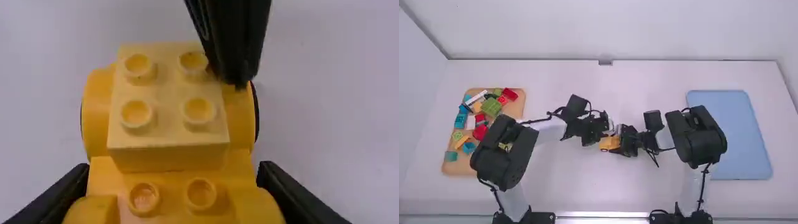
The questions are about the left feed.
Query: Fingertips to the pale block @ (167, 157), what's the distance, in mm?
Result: 26 millimeters
